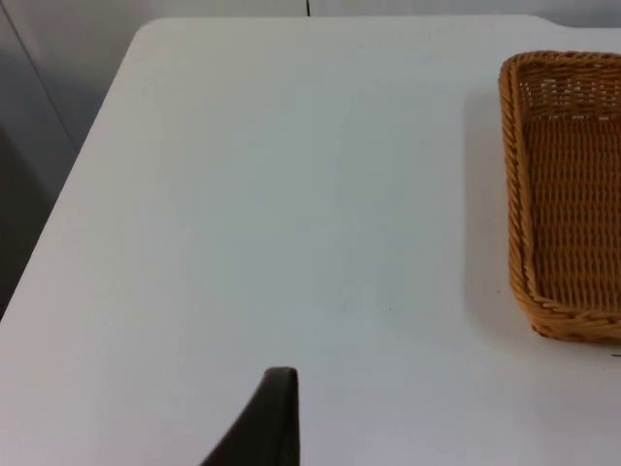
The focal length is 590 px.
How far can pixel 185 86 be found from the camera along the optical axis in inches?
26.48

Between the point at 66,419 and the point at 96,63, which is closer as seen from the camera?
the point at 66,419

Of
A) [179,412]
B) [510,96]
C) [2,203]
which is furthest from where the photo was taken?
[2,203]

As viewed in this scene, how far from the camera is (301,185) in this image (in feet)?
1.856

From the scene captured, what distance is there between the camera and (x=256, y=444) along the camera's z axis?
0.380 feet

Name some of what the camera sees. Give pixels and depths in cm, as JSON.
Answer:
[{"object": "basket", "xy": [516, 194], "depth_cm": 46.0}]

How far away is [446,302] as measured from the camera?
47.6 cm

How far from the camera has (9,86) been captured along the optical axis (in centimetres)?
90.0

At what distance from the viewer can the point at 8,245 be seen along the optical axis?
1166 mm

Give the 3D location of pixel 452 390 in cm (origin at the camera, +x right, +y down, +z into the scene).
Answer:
(9.9, 10.6, 43.0)

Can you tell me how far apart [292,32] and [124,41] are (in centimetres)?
24.5

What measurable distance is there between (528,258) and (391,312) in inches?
4.42

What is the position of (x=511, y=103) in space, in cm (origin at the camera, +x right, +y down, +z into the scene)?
(17.0, -12.1, 51.8)

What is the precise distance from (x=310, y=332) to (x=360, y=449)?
0.098 meters

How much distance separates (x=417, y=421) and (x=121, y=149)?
40.1 cm

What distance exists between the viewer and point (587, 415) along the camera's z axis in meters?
0.414

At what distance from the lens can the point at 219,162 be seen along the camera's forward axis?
1.945 ft

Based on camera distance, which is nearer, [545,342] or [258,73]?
[545,342]
